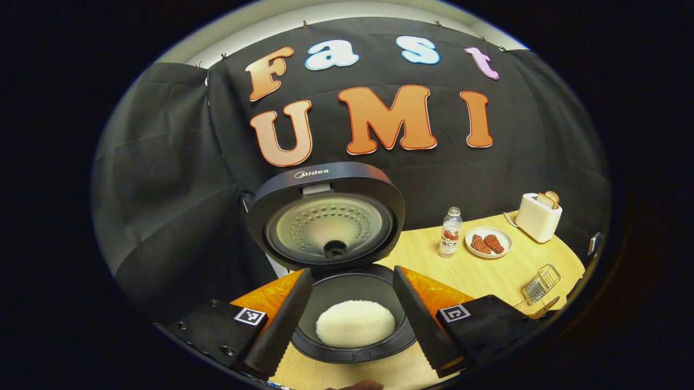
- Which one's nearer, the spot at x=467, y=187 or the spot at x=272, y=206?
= spot at x=272, y=206
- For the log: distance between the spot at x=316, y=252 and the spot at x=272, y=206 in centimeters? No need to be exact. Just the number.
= 15
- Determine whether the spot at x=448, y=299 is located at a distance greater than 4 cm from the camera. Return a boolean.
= True
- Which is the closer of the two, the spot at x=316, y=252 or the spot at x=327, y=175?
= spot at x=327, y=175
